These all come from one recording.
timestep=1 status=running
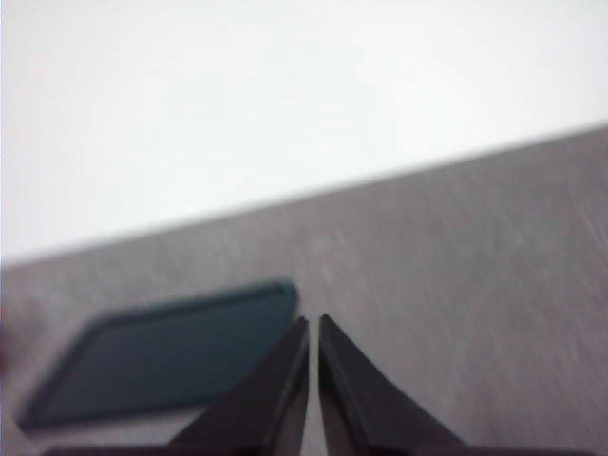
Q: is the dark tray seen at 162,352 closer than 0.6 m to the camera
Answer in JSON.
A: {"result": true}
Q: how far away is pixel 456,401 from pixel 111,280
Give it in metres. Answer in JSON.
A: {"result_m": 0.524}
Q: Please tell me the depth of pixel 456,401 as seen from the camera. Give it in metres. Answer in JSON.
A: {"result_m": 0.296}
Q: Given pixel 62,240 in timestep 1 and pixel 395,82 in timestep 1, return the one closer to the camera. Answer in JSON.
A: {"result": "pixel 395,82 in timestep 1"}
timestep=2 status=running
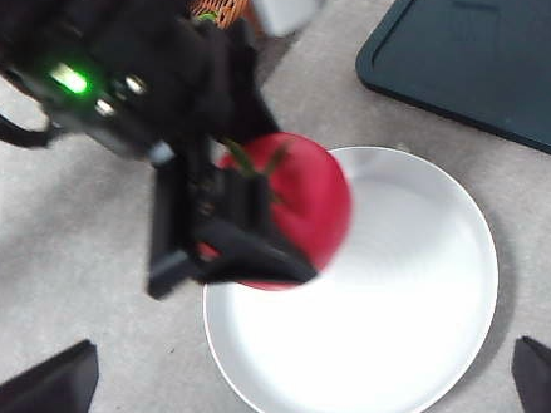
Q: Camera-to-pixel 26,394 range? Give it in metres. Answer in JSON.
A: {"result_m": 0.098}
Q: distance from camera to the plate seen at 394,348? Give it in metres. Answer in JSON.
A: {"result_m": 0.327}
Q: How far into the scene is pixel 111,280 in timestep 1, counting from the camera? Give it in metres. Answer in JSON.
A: {"result_m": 0.636}
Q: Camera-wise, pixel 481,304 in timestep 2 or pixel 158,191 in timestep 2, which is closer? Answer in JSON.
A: {"result": "pixel 158,191 in timestep 2"}
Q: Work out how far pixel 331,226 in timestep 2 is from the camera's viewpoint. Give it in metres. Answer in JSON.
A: {"result_m": 0.257}
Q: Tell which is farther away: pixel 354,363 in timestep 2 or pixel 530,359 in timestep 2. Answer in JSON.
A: {"result": "pixel 354,363 in timestep 2"}
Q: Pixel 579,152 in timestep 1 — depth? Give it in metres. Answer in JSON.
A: {"result_m": 0.597}
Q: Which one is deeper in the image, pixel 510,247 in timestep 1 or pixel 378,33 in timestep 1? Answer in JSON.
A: {"result": "pixel 378,33 in timestep 1"}
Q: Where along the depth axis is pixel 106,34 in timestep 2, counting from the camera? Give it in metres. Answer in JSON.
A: {"result_m": 0.195}
